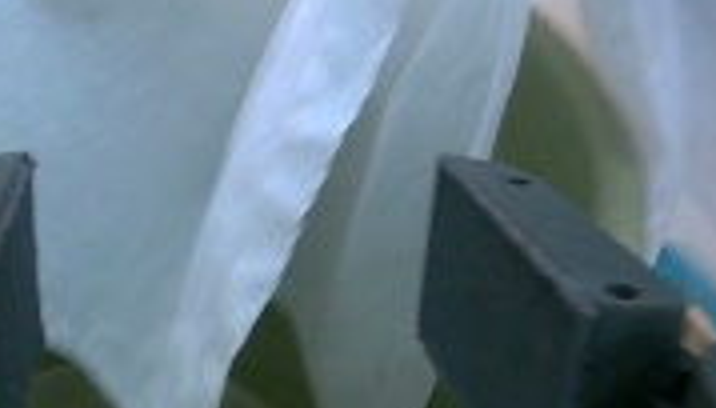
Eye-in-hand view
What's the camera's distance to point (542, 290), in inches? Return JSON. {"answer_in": 3.4}
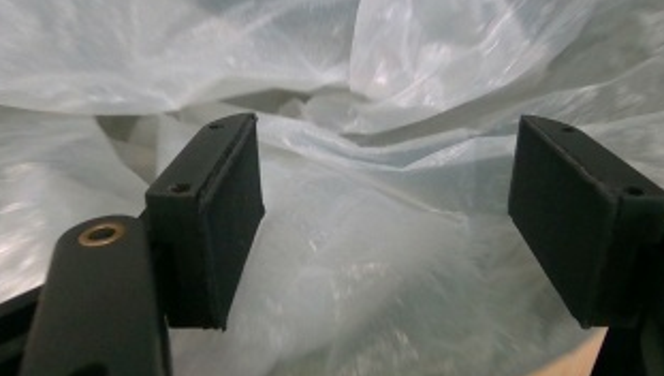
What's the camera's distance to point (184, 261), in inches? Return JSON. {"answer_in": 3.2}
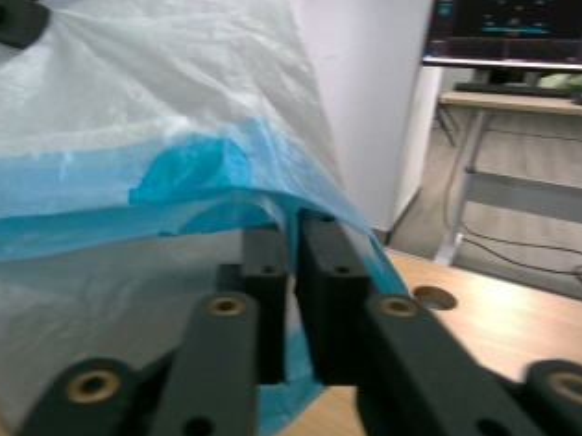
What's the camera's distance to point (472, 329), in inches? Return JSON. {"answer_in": 17.2}
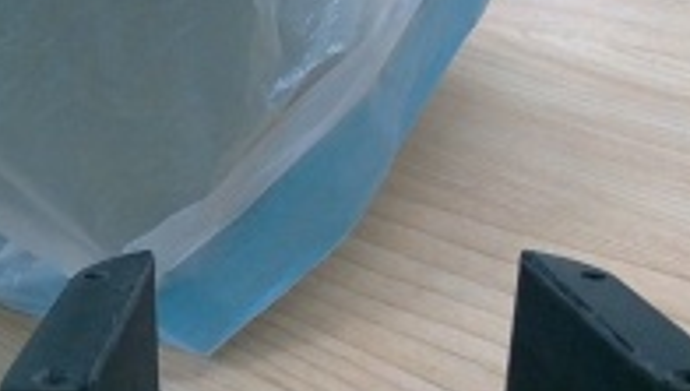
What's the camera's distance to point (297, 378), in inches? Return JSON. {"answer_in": 7.5}
